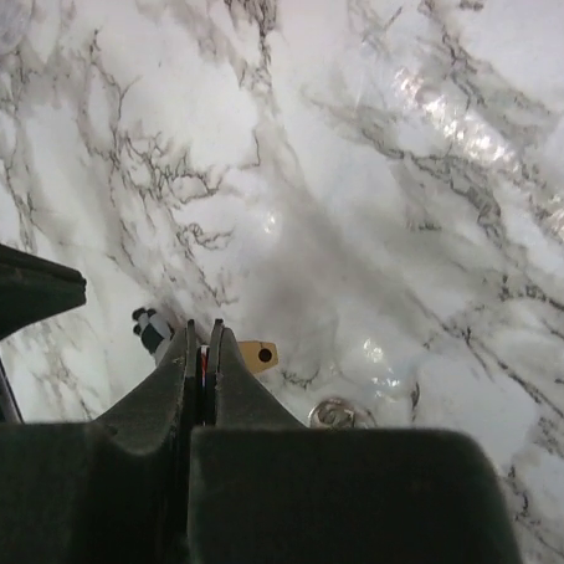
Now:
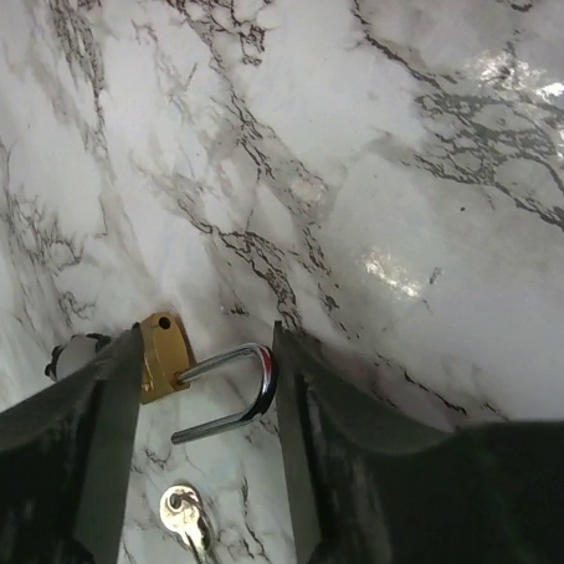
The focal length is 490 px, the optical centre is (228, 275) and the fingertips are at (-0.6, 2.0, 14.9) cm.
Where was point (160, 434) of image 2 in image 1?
[307, 355]
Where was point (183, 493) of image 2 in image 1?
[336, 406]
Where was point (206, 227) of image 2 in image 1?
[396, 153]
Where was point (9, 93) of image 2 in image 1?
[134, 34]
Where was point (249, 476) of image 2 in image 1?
[422, 381]
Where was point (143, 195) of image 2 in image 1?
[316, 126]
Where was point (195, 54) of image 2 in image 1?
out of view
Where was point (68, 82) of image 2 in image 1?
[225, 23]
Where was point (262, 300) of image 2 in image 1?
[460, 215]
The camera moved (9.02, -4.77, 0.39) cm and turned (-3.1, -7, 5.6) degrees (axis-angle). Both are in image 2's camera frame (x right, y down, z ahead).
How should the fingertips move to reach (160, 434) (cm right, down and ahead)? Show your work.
Match in image 1: (307, 355)
Lens distortion: small
Corrected for the turn = (307, 355) rotated by (3.1, 7, -5.6) degrees = (375, 319)
Shift in x = 375 - 160 = 215 px
Pixels from centre = 375 - 228 = 147 px
Depth = (focal length * move right - pixels from centre * move ahead) / shift = (490 * 9.02 - 147 * 0.39) / 215 = (4419.8 - 57.33) / 215 = 4362.47 / 215 = 20.3 cm
Right of the camera = (x - centre x) * depth / focal length = (160 - 228) * 20.3 / 490 = -2.8 cm
Down from the camera = (y - centre y) * depth / focal length = (434 - 275) * 20.3 / 490 = 6.6 cm
Offset = (right, down, depth) - fingertips = (-2.8, 6.6, 20.3) - (-0.6, 2.0, 14.9) = (-2.2, 4.6, 5.4) cm
If I closed now, would that point be between the fingertips? no
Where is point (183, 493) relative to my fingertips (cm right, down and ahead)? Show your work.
Match in image 1: (336, 406)
Lens distortion: small
Corrected for the turn = (336, 406) rotated by (3.1, 7, -5.6) degrees = (410, 368)
Shift in x = 410 - 183 = 227 px
Pixels from centre = 410 - 228 = 182 px
Depth = (focal length * move right - pixels from centre * move ahead) / shift = (490 * 9.02 - 182 * 0.39) / 227 = (4419.8 - 70.98) / 227 = 4348.82 / 227 = 19.2 cm
Right of the camera = (x - centre x) * depth / focal length = (183 - 228) * 19.2 / 490 = -1.8 cm
Down from the camera = (y - centre y) * depth / focal length = (493 - 275) * 19.2 / 490 = 8.5 cm
Offset = (right, down, depth) - fingertips = (-1.8, 8.5, 19.2) - (-0.6, 2.0, 14.9) = (-1.2, 6.5, 4.3) cm
If I closed now, would that point be between the fingertips? no
